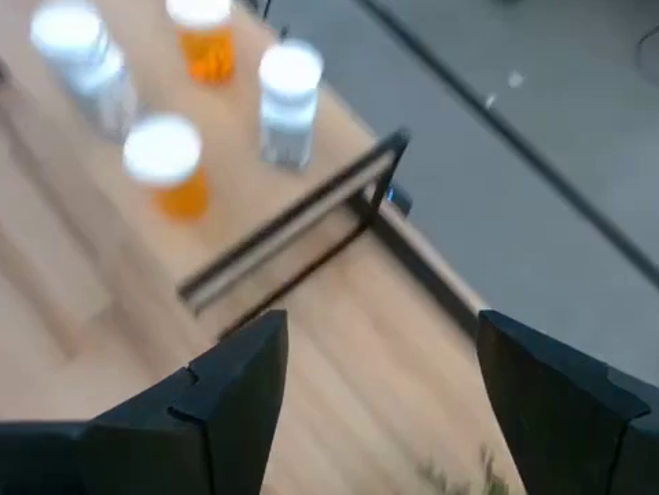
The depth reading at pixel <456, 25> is 1.82m.
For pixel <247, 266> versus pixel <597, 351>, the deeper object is pixel <597, 351>.
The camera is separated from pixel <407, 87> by 1.67m.
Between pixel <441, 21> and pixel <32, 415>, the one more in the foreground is pixel <32, 415>.
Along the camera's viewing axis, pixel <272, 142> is 0.32m out.
